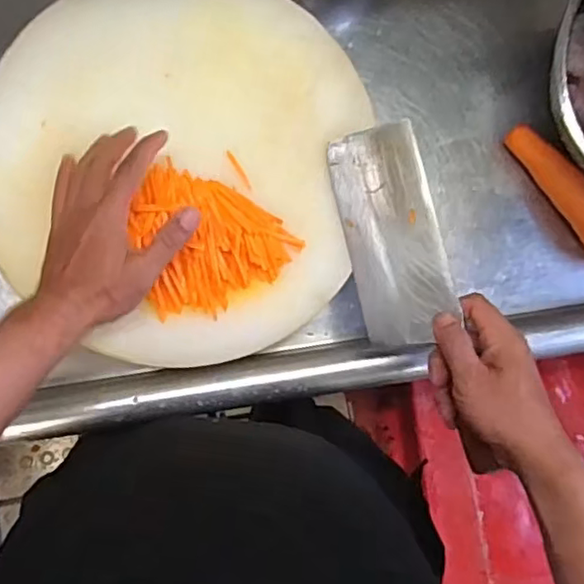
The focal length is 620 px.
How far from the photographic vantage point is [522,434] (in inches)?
18.40

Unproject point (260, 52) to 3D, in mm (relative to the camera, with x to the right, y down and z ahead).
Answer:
(-29, -221, 548)

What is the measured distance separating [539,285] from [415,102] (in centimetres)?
23.2

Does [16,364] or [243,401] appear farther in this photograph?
[243,401]

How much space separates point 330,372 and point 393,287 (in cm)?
10.8

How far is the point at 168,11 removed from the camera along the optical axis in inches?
21.35

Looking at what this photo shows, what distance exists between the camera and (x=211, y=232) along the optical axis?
20.73 inches

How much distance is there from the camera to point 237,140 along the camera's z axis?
55.7 centimetres

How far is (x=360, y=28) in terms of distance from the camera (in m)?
0.64

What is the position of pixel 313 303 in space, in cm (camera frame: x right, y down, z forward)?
(1.9, 0.8, 56.1)

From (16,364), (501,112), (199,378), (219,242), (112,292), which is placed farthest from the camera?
(501,112)

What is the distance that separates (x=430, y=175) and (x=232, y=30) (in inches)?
10.07

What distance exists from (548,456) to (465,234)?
0.27 m

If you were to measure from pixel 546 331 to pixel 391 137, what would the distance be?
0.891 ft

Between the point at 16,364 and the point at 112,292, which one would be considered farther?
the point at 112,292

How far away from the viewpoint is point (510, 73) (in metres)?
0.67

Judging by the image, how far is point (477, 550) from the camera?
0.91 metres

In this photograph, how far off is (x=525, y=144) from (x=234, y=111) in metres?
0.31

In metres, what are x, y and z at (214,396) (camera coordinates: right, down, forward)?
(-0.074, 0.096, 0.591)

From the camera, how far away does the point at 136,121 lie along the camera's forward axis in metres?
0.55

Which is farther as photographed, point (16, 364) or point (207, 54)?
point (207, 54)

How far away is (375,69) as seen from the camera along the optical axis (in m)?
0.64

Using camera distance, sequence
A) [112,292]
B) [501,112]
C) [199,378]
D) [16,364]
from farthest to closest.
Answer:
[501,112] > [199,378] > [112,292] > [16,364]
